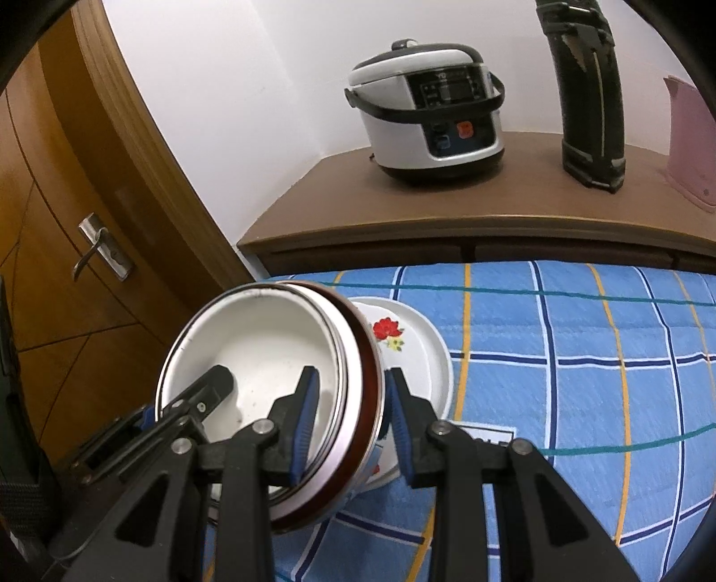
Okay, the spot at pixel (443, 88) versus the spot at pixel (377, 525): which one's closer to the camera? Answer in JSON. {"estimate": "spot at pixel (377, 525)"}
How far does the spot at pixel (518, 141) lie from the point of view of this shot? (in mm) Answer in JSON. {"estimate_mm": 401}
Taking 580 millimeters as the threshold, is the spot at pixel (399, 204) beyond it from the camera? Answer in JSON. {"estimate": false}
dist the spot at pixel (399, 204) to the spot at pixel (518, 141)? (in mm) Answer in JSON. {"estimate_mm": 342}
From the camera, how far is the spot at pixel (418, 184)? (in mm) Answer in JSON. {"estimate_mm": 369}
Okay, the spot at pixel (456, 210) versus the spot at pixel (542, 296): which one's closer to the camera? Answer in JSON. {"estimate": "spot at pixel (542, 296)"}
